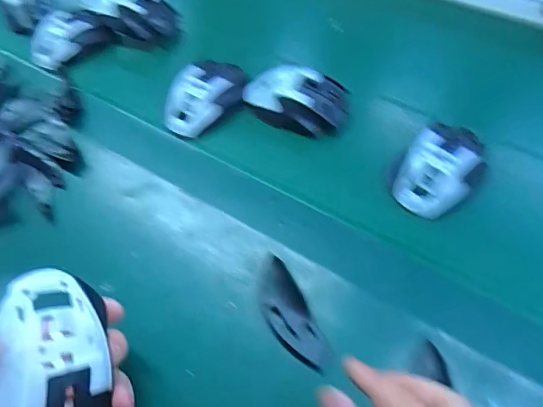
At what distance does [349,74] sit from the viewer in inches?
28.99

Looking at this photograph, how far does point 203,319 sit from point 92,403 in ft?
0.373

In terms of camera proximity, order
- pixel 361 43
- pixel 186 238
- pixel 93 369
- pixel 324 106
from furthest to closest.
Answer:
pixel 361 43
pixel 324 106
pixel 186 238
pixel 93 369

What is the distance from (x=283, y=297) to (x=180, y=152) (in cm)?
20.9

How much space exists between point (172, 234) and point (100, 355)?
0.517 ft

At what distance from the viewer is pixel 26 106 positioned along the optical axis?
49.6cm

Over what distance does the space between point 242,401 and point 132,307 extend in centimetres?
12.9

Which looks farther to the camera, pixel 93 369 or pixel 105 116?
pixel 105 116

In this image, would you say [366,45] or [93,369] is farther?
[366,45]

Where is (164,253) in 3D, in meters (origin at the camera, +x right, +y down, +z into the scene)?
(-0.102, 0.047, 0.399)

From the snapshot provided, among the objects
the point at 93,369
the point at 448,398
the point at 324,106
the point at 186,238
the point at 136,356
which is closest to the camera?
the point at 448,398

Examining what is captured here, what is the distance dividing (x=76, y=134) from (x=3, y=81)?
0.145 metres

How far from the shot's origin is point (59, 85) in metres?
0.518

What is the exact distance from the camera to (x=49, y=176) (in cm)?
44.7

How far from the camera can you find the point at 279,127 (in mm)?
475

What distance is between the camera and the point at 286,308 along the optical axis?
351 mm

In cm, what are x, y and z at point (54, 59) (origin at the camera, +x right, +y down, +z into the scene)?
(-28.3, -18.8, 54.6)

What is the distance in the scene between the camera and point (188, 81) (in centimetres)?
48.4

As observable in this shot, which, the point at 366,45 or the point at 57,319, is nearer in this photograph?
the point at 57,319

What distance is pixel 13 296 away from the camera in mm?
255

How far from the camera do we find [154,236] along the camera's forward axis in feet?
1.343

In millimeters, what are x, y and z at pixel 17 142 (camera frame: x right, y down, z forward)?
(-278, -67, 457)

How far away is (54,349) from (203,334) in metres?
0.127
